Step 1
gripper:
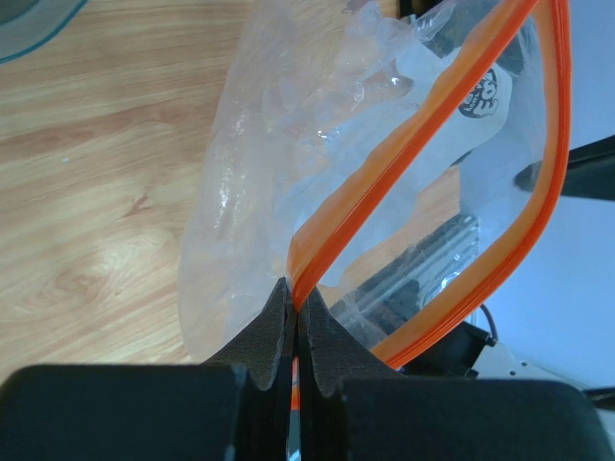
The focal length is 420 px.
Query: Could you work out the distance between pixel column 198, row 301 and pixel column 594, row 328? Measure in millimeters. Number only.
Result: 661
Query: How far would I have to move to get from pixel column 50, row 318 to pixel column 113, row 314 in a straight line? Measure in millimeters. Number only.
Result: 43
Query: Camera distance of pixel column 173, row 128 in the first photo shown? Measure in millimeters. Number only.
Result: 322
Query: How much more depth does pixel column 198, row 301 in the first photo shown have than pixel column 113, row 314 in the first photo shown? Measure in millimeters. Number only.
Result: 52
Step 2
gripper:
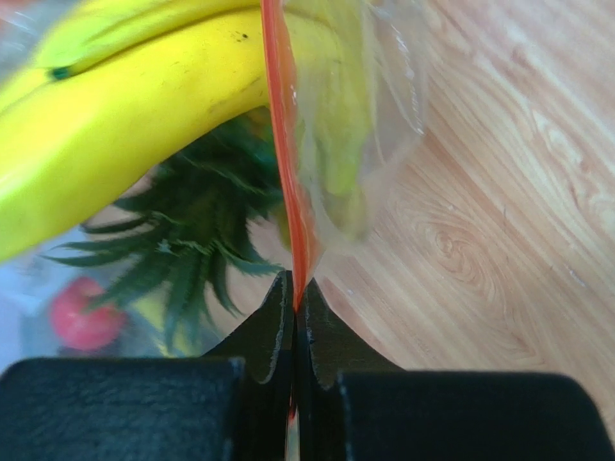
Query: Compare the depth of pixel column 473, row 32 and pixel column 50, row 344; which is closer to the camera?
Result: pixel column 473, row 32
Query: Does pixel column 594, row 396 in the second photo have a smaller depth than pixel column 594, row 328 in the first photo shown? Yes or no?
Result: yes
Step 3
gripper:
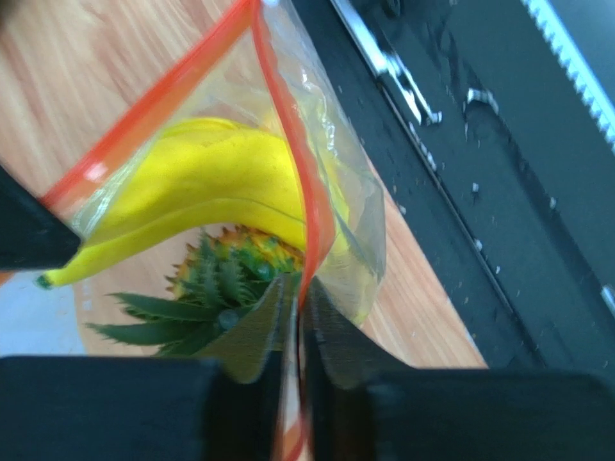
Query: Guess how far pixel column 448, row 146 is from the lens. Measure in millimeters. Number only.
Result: 332
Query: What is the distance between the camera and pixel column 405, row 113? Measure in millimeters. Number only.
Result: 339
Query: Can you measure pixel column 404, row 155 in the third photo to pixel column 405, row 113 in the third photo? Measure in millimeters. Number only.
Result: 34
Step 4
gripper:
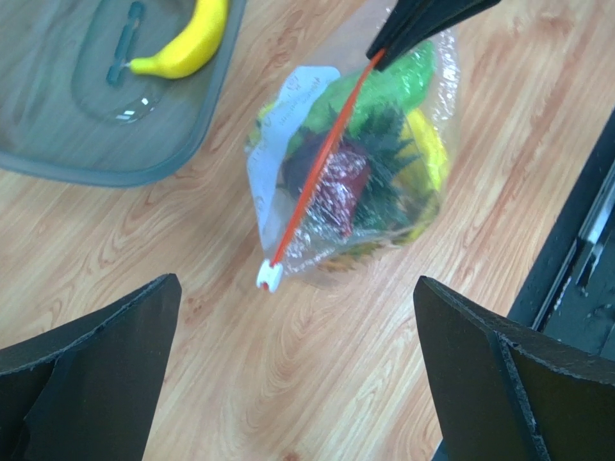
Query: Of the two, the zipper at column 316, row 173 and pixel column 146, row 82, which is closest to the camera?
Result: zipper at column 316, row 173
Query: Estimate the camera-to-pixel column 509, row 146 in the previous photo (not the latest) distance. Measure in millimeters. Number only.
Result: 321
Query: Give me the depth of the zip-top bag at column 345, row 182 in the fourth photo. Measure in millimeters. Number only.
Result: 258
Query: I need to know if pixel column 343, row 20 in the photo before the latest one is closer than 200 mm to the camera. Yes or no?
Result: no
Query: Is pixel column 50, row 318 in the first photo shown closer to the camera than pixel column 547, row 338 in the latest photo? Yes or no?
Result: no
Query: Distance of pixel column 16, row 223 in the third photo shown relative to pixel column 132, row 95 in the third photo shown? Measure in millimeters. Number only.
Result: 304
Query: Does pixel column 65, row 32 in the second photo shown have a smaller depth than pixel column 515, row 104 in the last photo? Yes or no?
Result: yes
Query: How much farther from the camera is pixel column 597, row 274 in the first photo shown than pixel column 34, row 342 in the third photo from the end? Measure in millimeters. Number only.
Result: 193
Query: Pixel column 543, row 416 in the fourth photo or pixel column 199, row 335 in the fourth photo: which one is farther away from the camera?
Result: pixel column 199, row 335 in the fourth photo
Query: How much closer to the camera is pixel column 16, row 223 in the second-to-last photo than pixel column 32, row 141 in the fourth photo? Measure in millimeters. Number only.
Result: 304
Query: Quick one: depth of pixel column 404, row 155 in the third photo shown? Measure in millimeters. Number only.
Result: 351
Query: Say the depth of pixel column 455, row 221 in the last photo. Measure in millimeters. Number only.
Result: 454
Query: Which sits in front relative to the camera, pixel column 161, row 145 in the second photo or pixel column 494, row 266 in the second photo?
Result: pixel column 161, row 145 in the second photo
